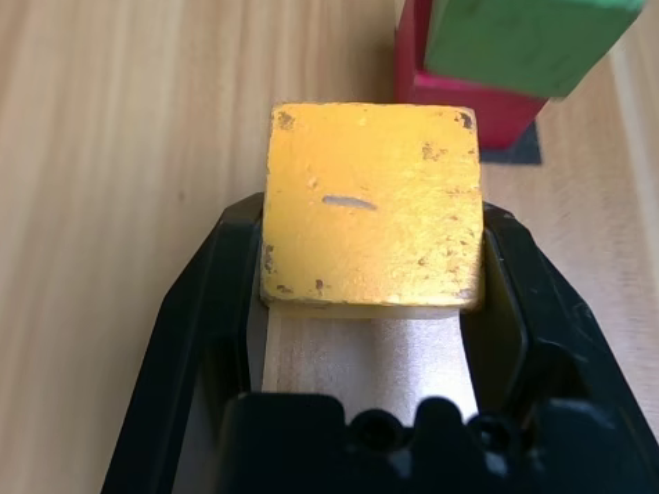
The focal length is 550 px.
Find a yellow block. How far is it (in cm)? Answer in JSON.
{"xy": [374, 220], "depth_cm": 10.1}
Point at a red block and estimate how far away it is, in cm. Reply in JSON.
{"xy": [503, 112], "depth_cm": 16.0}
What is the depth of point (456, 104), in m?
0.158
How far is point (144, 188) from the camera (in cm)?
17.5
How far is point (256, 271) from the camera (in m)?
0.094
